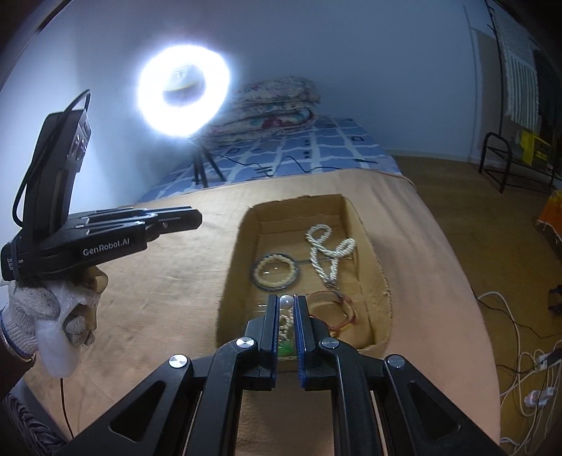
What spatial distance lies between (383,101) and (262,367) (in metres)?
1.725

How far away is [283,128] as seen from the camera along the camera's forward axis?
40.34 inches

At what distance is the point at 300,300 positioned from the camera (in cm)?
11.3

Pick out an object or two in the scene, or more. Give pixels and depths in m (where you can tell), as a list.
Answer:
- beaded bracelet ring (276, 272)
- box (364, 257): 0.268 m

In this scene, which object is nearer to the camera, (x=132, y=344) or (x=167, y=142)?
(x=132, y=344)

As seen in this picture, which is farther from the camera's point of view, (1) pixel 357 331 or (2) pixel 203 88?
(2) pixel 203 88

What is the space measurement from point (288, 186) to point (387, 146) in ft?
4.467

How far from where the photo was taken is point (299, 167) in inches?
25.46

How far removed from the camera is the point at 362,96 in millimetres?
1202

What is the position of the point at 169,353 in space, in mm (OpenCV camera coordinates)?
(-155, 151, 242)

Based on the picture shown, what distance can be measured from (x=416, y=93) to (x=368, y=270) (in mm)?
1670

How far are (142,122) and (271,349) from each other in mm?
1101

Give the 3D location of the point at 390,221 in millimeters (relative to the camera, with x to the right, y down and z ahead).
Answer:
(203, -42, 371)

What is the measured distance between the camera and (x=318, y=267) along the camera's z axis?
30.7 cm

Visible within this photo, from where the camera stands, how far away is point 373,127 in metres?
1.351

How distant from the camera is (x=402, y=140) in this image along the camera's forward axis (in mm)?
1370

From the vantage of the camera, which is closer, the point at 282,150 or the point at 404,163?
the point at 282,150

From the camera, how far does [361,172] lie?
533 millimetres
